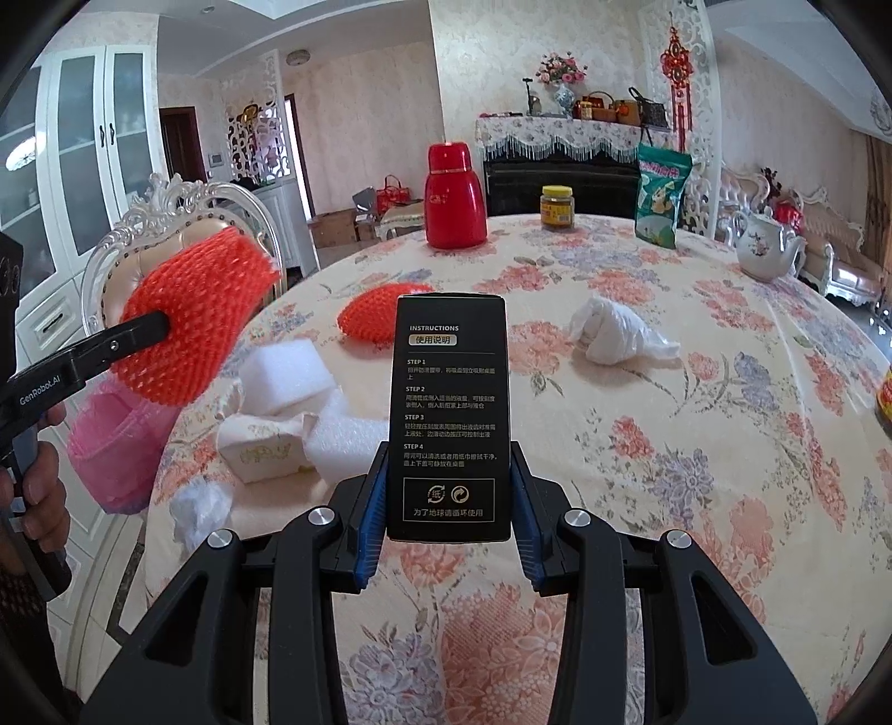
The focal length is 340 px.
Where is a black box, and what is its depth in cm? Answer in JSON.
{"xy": [450, 436], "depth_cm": 10.4}
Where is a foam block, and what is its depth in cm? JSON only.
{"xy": [283, 373], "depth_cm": 26.4}
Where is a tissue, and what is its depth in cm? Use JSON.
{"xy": [611, 333], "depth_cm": 31.5}
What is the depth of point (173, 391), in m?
0.16
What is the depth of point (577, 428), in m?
0.28
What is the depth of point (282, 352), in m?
0.27
